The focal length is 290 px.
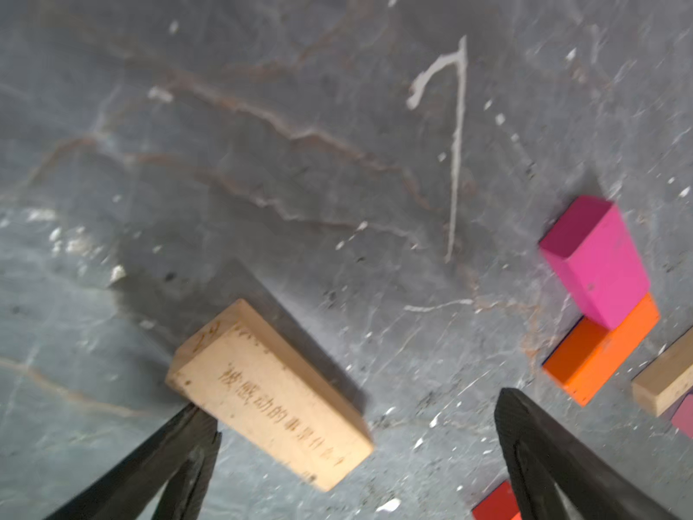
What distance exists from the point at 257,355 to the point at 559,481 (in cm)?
8.1

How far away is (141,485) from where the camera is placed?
6.8cm

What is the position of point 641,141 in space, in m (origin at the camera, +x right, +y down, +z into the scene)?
(0.132, -0.050, 0.121)

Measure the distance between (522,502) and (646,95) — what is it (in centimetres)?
15.3

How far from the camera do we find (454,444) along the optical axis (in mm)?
154

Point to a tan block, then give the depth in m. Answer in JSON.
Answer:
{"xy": [268, 391], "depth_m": 0.093}

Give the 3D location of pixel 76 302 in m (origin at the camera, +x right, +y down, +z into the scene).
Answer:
(-0.072, 0.010, 0.081)

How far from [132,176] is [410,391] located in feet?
0.406

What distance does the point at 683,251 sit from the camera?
0.161 m

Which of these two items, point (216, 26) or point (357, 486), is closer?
point (216, 26)

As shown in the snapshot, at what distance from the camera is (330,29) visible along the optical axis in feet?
0.248

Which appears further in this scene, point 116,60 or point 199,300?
point 199,300

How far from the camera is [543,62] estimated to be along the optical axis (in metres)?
0.096

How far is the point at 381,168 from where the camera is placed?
92 millimetres

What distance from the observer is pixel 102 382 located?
0.091m

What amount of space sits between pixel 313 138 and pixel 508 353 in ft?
0.429

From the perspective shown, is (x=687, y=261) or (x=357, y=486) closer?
(x=357, y=486)

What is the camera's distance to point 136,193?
0.076 meters
